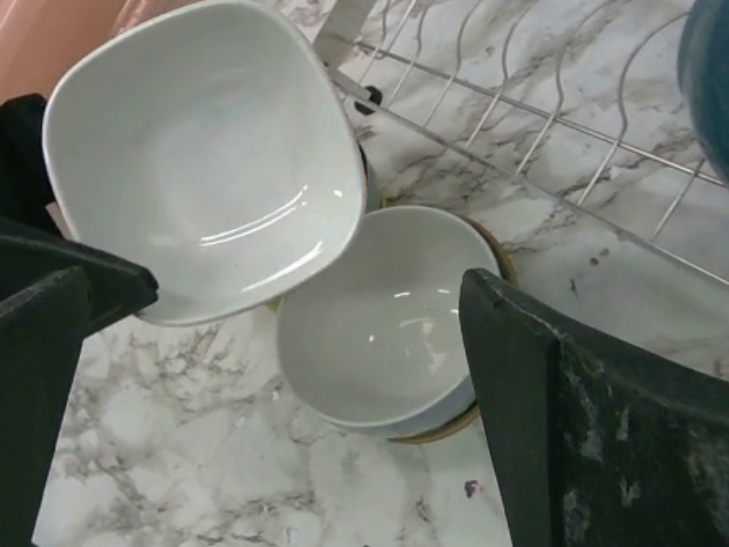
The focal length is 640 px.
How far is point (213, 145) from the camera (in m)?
0.23
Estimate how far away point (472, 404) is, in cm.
28.9
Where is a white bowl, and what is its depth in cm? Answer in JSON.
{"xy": [200, 148], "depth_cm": 23.2}
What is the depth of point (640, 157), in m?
0.34
